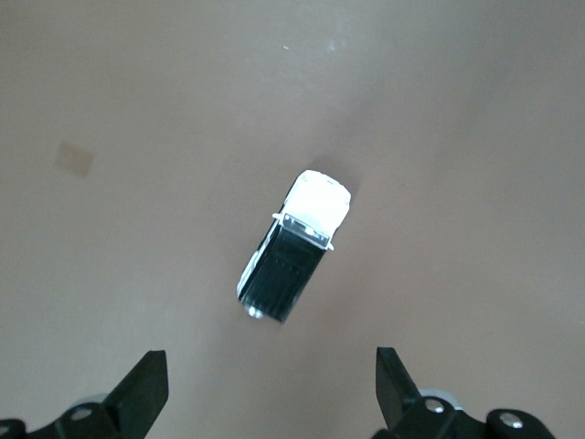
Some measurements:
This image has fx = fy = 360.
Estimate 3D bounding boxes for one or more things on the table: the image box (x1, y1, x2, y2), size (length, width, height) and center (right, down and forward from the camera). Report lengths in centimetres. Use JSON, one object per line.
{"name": "white toy car", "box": [237, 170, 351, 323], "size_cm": [14.2, 5.1, 4.1], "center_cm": [-0.3, 2.8, 30.6]}

